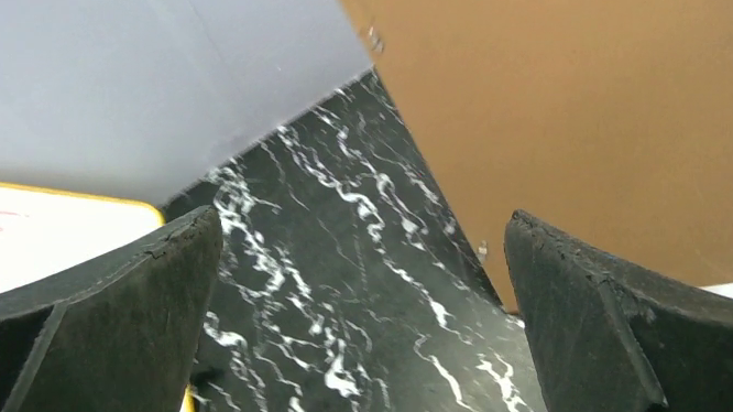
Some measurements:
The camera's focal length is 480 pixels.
Question: gripper has to go right for the plain brown backing board at (609, 64)? Answer in JSON.
Answer: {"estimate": true}

Question: How far forward, along the gripper's axis, is the plain brown backing board at (609, 64) from the tips of the jaws (centimeters)? Answer in JSON.
Answer: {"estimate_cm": 19.4}

